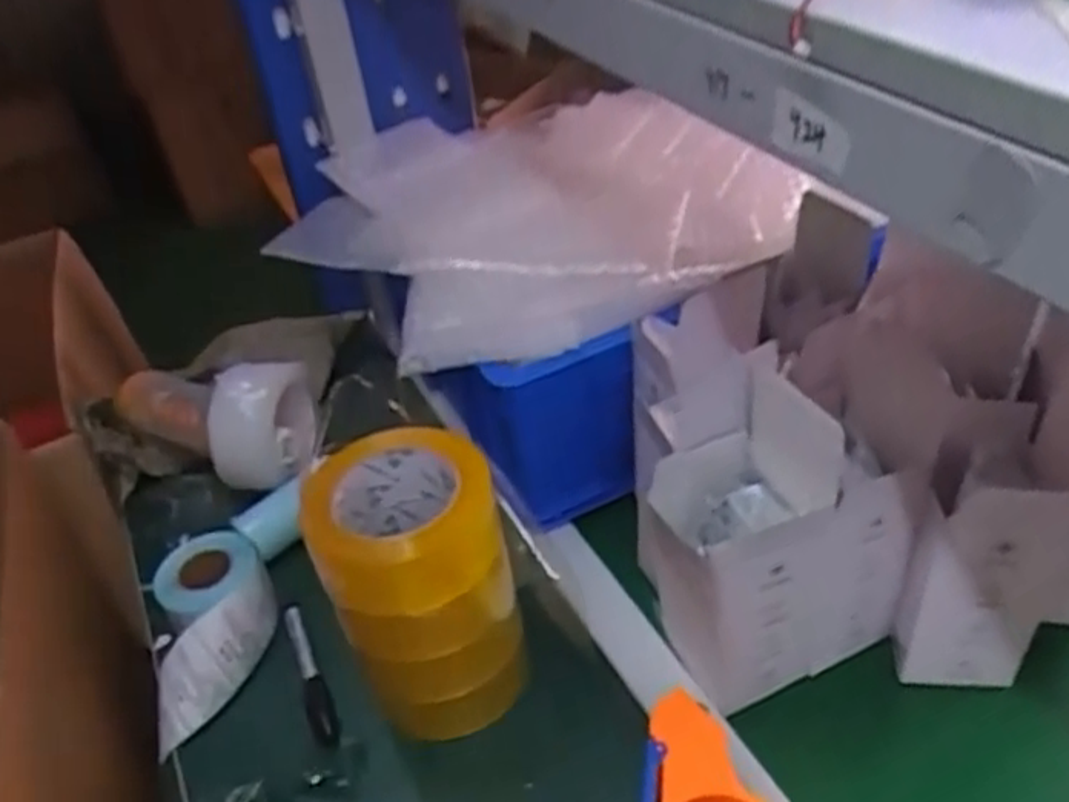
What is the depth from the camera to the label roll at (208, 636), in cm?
70.4
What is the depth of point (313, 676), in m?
0.687
